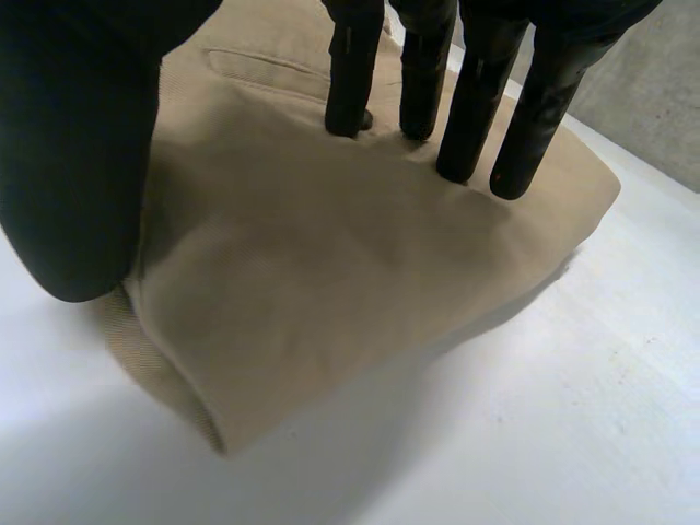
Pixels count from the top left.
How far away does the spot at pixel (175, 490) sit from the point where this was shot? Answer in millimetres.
90 mm
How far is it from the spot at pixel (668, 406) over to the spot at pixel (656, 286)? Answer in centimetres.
11.5 cm
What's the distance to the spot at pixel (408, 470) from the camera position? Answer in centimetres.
10.9 cm
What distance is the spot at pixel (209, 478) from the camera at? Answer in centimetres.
9.3 cm
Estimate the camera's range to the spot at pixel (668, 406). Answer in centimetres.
16.8 cm
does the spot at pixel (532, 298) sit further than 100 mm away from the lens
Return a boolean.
true
